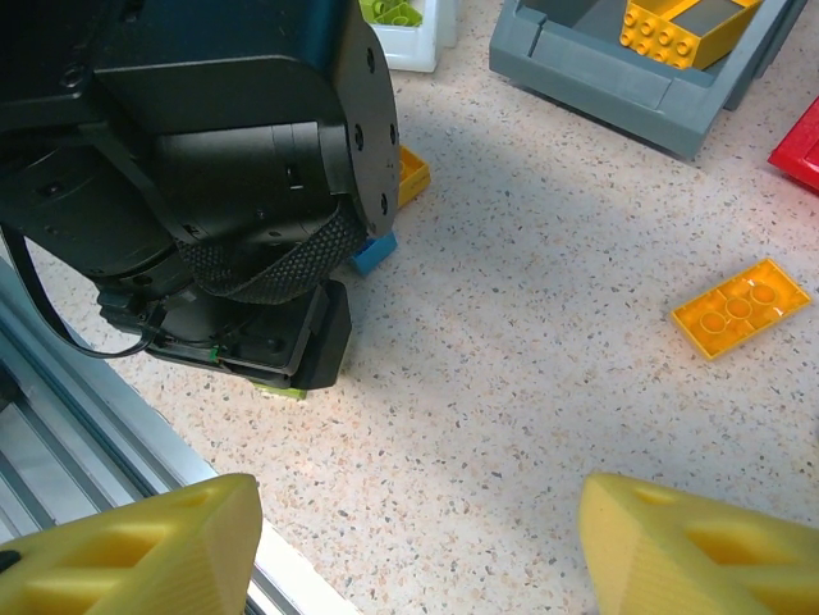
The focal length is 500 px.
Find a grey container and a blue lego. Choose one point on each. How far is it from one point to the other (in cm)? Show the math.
Grey container: at (558, 48), depth ≈ 31.7 cm
Blue lego: at (376, 250), depth ≈ 32.0 cm
Offset in the image plane ≈ 17.4 cm
Depth offset = 32.0 - 31.7 = 0.3 cm
Straight-line distance = √(offset in the image plane² + depth offset²) = √(17.4² + 0.3²) = 17.4 cm
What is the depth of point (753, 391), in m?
0.264
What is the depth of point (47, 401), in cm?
33.5
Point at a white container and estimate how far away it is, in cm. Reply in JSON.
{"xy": [411, 48], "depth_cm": 36.6}
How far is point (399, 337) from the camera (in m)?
0.310
